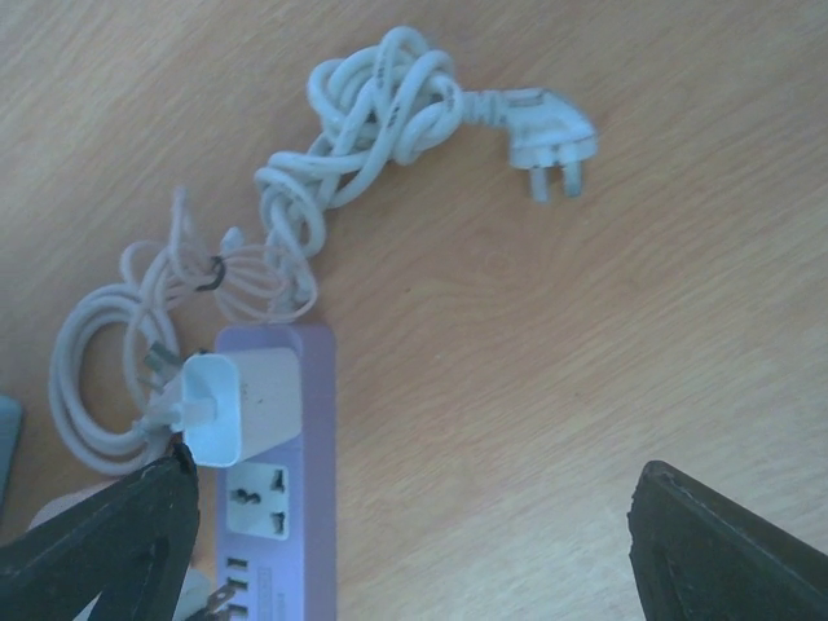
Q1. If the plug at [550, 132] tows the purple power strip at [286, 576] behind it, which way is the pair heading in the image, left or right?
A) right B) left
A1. A)

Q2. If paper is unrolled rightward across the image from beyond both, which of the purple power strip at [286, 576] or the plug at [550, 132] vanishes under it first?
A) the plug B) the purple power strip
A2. B)

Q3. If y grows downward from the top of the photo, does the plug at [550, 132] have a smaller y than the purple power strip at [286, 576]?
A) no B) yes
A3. B)

